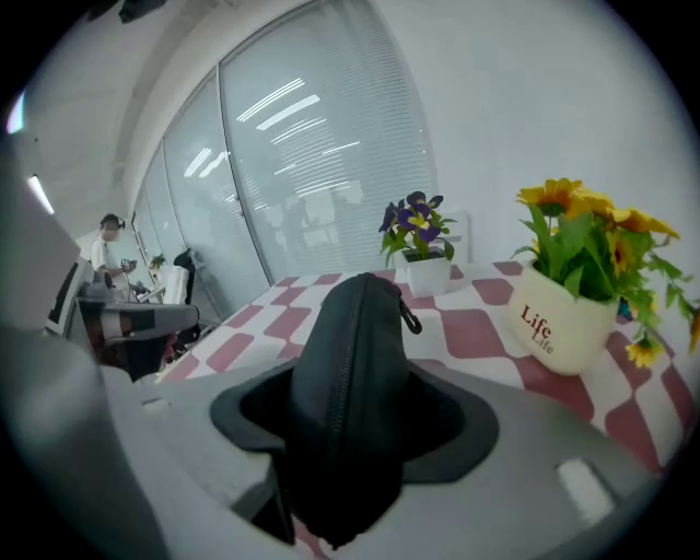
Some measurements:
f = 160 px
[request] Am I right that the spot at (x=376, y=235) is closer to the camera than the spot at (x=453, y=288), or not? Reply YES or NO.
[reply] NO.
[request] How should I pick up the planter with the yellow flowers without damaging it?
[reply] Hold it by the sides of the pot and keep it upright, avoiding the blossoms and leaves.
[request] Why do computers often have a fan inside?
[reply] The fan moves air over hot parts such as the processor to keep them from overheating.
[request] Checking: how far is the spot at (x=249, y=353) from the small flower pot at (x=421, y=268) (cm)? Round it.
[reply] 28
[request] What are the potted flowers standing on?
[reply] A checkered tablecloth
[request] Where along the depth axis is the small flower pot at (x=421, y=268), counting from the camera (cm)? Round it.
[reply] 22
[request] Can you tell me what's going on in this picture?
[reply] A gripper holds a black zippered pouch over a table with a checkered cloth and two potted flower arrangements, while a person stands in the background of a room with glass partitions and blinds.
